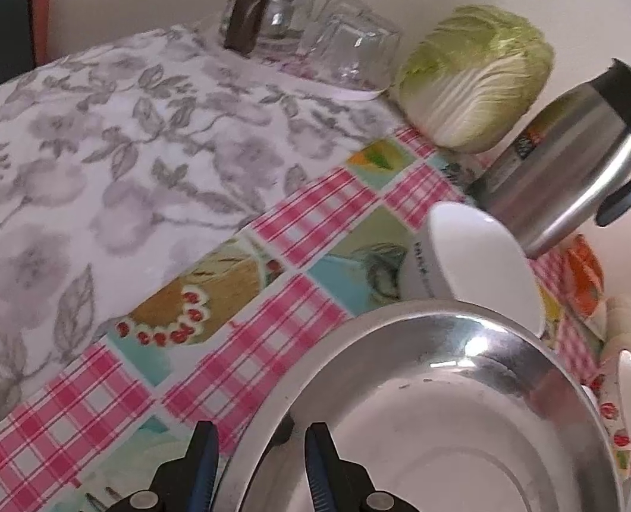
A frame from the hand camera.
Which is more close to camera, the round stainless-steel plate at (448, 486) or the spot at pixel (280, 487)? Answer in JSON.
Answer: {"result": "spot at pixel (280, 487)"}
How far away from the viewer does the spot at pixel (203, 470) sit? I need it in m. Answer in JSON.
Answer: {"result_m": 0.082}
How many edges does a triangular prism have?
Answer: Nine edges
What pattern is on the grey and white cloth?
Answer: Flowers and leaves
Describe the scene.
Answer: A gripper reaches over a large shiny metal basin on a table covered with patterned cloths. Behind the basin are a white bowl, a metal jug with a dark top and a head of cabbage. Clear glassware stands near the top of the view.
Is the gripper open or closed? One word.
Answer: Open
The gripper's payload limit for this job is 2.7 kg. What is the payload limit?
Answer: The payload limit is 2.7 kg.
